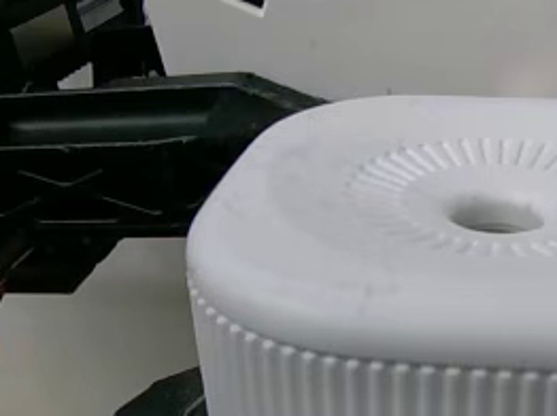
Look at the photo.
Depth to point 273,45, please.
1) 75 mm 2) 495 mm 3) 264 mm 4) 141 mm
4)
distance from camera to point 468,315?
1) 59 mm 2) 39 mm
1)
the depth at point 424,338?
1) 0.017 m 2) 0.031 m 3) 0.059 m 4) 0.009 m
3)
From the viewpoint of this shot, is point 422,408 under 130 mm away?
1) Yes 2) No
1)
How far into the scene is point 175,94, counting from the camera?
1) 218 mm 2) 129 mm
2)
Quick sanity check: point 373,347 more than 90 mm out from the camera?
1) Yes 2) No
2)
